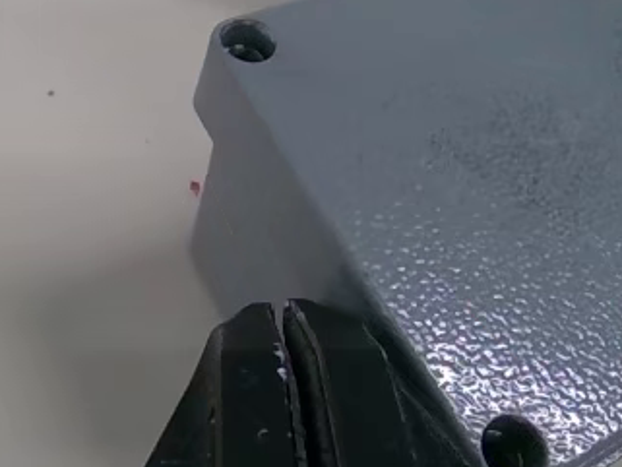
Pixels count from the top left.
The depth at the point at 210,311 is 5.5 inches.
Measured from the camera, the point at 338,33 is 4.3 inches away.
The lid located at 518,190 has a depth from the camera of 4.1 inches.
Looking through the camera, the point at 53,365 is about 5.1 inches away.
The point at 433,309 appears at a camera distance of 3.6 inches.
The distance between the lens and the point at 409,35 is 4.4 inches.
